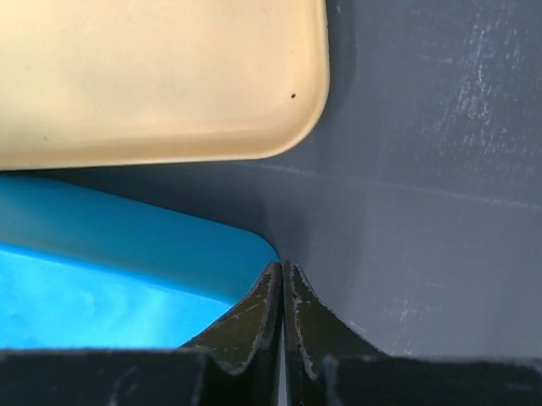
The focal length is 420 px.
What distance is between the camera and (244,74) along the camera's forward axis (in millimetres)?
179

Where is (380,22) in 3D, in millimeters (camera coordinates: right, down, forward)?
(42, -70, 160)

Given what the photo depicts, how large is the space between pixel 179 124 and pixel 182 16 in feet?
0.15

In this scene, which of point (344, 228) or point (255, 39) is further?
point (344, 228)

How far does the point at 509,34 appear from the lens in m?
0.15

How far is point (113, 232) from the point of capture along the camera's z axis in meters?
0.18

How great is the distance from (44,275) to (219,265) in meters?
0.07

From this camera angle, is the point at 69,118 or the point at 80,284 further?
the point at 69,118

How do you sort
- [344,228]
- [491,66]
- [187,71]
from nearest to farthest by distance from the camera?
[491,66] → [187,71] → [344,228]

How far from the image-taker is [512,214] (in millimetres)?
185

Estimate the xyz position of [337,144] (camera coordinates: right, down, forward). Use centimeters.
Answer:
(3.0, -2.6, 18.7)

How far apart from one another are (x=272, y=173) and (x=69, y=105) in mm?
101

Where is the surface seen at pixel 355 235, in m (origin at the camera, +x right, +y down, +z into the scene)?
(0.042, 0.016, 0.208)

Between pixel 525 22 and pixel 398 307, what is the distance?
0.14 metres

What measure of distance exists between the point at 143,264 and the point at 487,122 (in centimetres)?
15.0

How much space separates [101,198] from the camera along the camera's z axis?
0.710 ft

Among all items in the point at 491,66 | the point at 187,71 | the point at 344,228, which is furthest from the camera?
the point at 344,228

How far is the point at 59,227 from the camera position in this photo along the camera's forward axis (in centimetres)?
18.2

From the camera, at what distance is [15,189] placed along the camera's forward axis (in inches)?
8.28

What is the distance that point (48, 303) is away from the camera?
175 mm

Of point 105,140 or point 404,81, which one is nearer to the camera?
point 404,81

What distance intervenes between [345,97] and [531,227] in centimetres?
10.5

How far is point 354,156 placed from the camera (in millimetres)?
188
